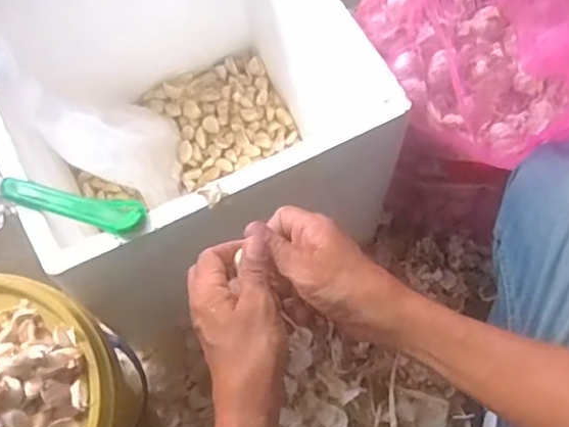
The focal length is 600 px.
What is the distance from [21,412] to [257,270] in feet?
0.880

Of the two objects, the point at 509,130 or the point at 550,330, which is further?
the point at 509,130

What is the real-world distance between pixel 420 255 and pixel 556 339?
1.443 feet

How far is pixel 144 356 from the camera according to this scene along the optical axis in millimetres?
797

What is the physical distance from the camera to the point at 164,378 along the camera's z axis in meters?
0.778

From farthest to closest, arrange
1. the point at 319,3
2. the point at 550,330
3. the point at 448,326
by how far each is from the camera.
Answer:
the point at 319,3 → the point at 550,330 → the point at 448,326

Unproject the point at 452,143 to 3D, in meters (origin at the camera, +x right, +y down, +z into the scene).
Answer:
(0.191, -0.077, 0.688)

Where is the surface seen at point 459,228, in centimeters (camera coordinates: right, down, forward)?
(26.2, 2.4, 89.6)

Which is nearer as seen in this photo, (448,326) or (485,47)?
(448,326)

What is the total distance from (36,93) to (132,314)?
30.6cm

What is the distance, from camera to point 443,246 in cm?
90.1

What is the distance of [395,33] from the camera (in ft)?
2.317

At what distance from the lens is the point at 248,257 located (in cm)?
45.8

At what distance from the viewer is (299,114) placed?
914 mm

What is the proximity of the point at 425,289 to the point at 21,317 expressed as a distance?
53.1 centimetres

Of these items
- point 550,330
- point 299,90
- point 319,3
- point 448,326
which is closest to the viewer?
point 448,326

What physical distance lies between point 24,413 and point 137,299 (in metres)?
0.296

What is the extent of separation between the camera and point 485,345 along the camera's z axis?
405 millimetres

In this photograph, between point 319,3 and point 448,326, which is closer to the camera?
point 448,326

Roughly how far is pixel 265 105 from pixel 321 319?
53.6 cm

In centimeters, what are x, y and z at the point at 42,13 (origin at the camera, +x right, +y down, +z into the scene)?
(-28.4, -23.2, 74.8)

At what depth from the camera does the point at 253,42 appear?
0.949 meters

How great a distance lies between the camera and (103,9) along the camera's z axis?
2.596 ft
